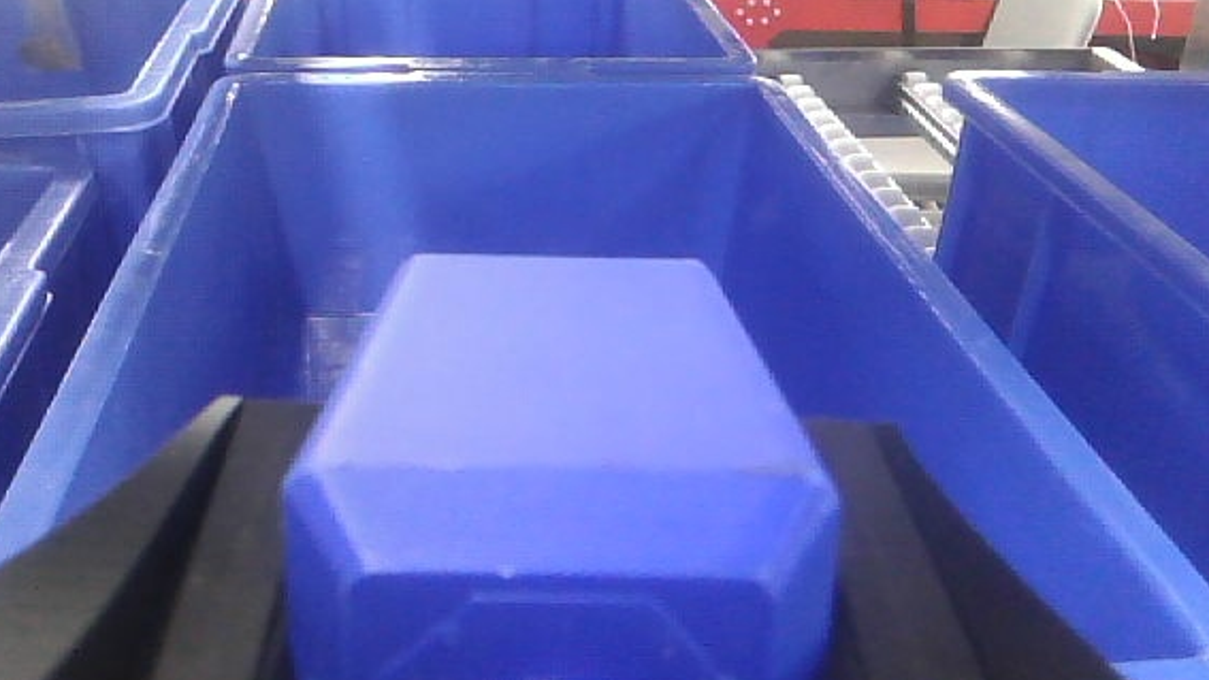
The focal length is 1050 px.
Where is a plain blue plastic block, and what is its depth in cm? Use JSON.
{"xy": [557, 484], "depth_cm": 7.9}
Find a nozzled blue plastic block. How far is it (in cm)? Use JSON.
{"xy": [154, 9], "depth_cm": 85.4}
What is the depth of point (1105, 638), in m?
0.325
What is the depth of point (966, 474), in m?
0.408
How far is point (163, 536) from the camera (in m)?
0.086
